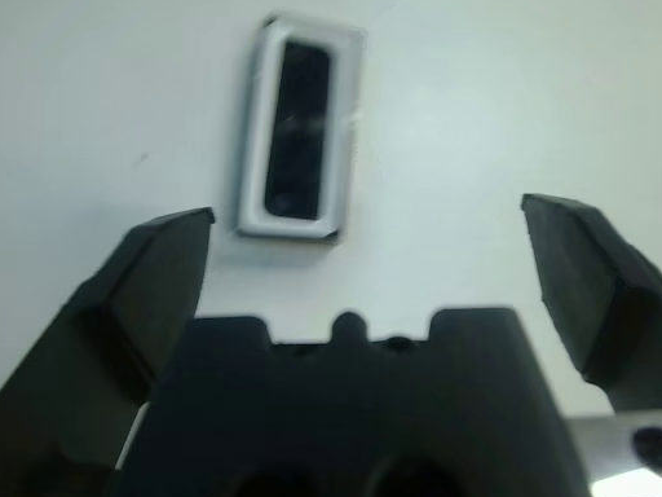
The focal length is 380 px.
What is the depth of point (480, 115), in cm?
22.5
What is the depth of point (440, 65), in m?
0.222
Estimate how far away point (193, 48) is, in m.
0.187
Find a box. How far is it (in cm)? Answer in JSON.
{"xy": [259, 170], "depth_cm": 16.5}
